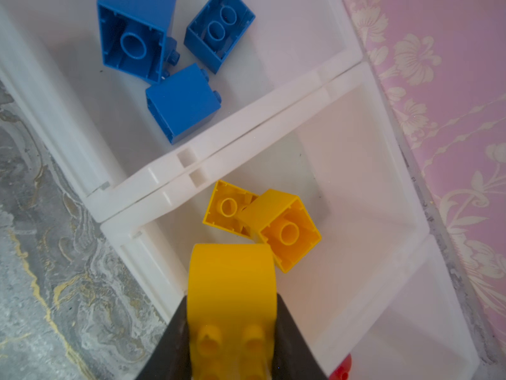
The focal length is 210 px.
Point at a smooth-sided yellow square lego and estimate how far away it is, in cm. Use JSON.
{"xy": [229, 199], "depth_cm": 15.9}
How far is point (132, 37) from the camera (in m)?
0.115
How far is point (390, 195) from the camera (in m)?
0.151
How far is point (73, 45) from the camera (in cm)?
14.6
